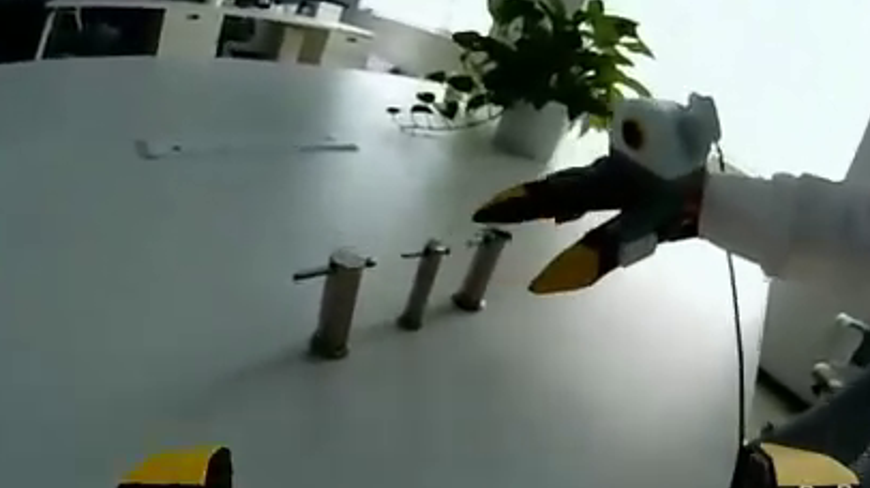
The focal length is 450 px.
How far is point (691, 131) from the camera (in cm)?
29.4
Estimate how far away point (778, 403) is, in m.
1.940
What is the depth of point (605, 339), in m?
0.386
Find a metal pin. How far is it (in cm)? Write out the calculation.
Position in the image: (491, 238)
Edges: (463, 310), (496, 228)
Apparent size = sqrt((496 - 463)**2 + (310 - 228)**2) = 88 px
Actual size ~ 6.8 cm
Distance from the camera = focal length * actual size / apparent size = 450 * 6.8 / 88 = 34.8 cm
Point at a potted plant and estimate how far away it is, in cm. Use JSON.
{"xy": [549, 67], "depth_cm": 81.5}
